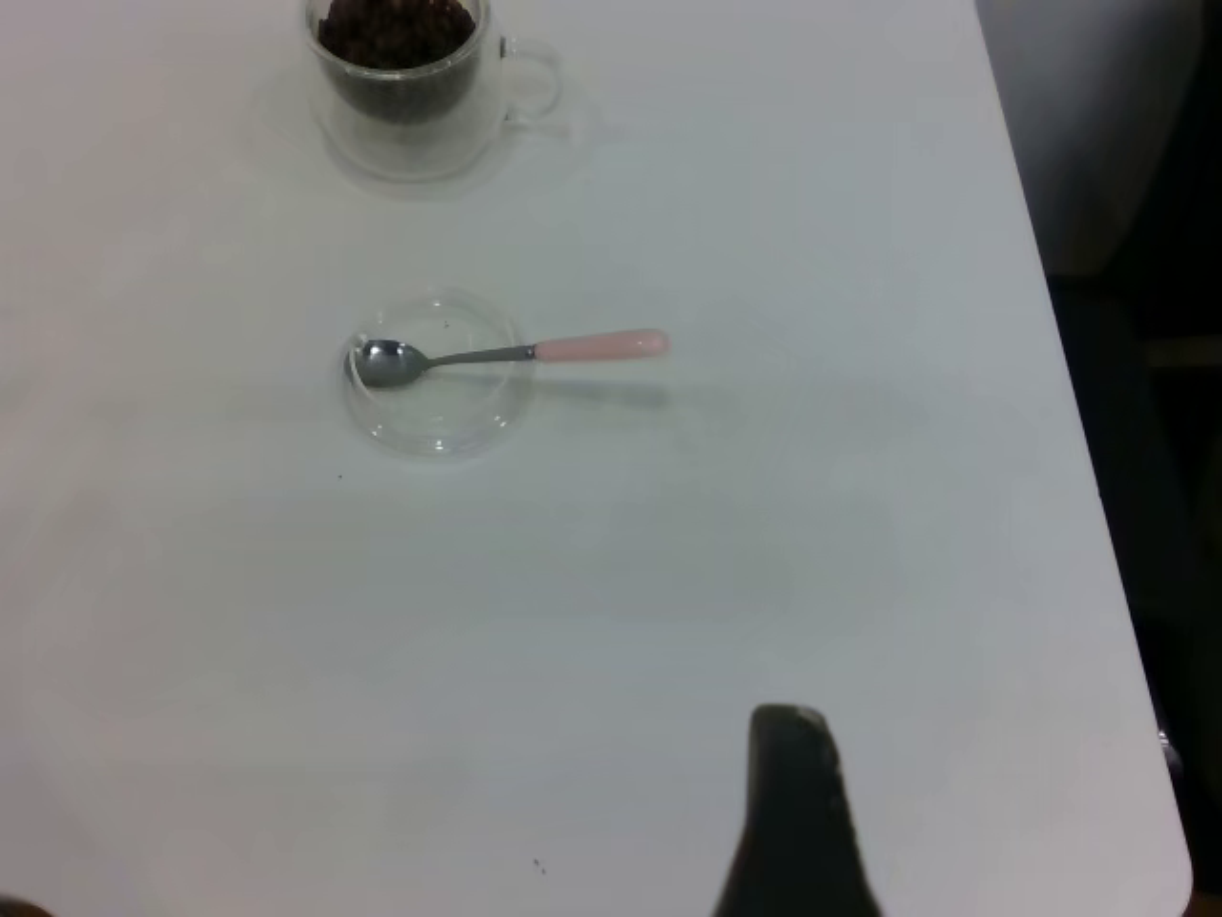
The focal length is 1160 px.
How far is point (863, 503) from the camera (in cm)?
51.0
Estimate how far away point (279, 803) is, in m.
0.440
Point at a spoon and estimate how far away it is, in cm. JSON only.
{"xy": [388, 363], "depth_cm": 52.3}
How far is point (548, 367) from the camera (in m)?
0.537
